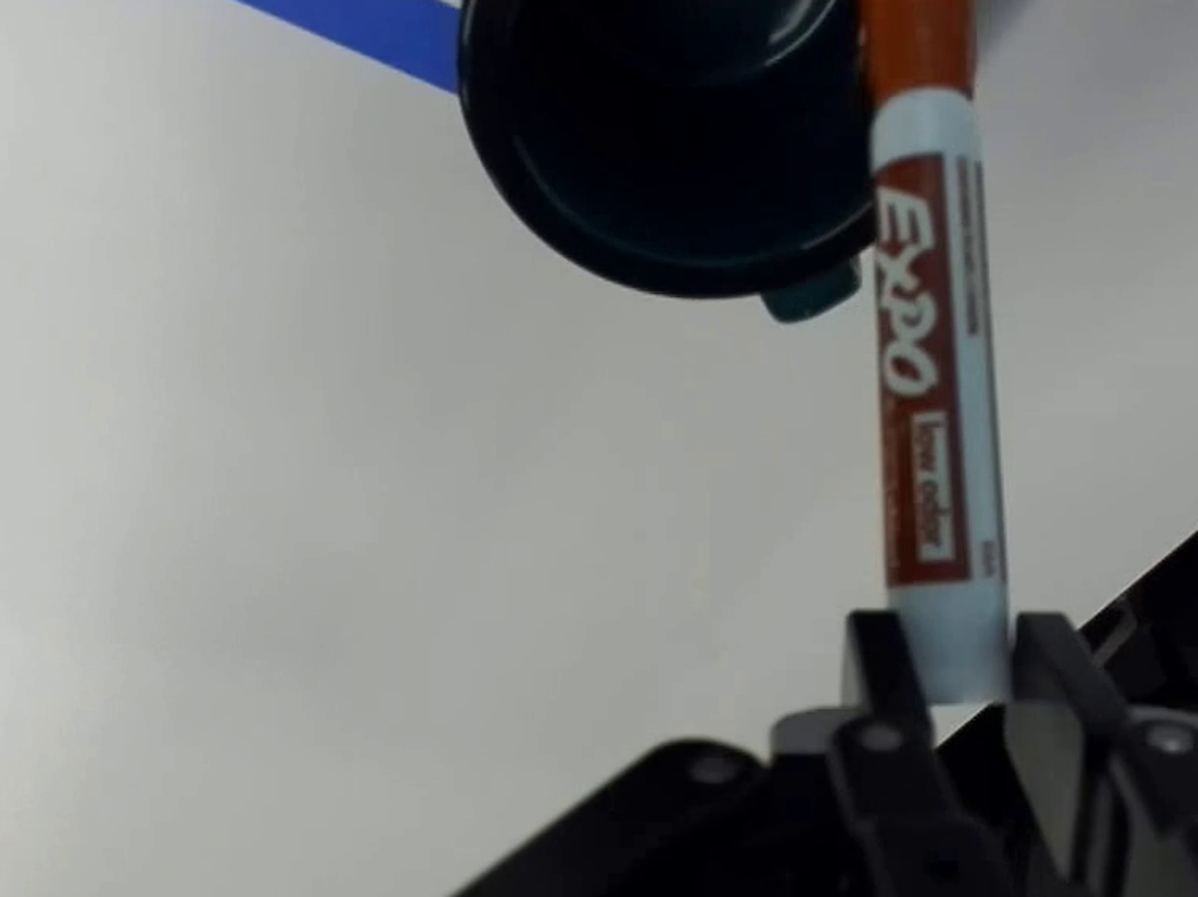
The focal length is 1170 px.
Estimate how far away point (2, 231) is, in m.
0.349
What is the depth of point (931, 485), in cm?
17.2
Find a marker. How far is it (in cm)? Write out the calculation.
Position in the image: (934, 339)
Opposite edges: (877, 345), (991, 339)
Apparent size = √((991 − 877)² + (345 − 339)²) = 114 px
Real size ≈ 1.7 cm
Depth = focal length × real size ÷ apparent size = 1170 × 1.7 ÷ 114 = 17.4 cm
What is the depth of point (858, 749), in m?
0.126
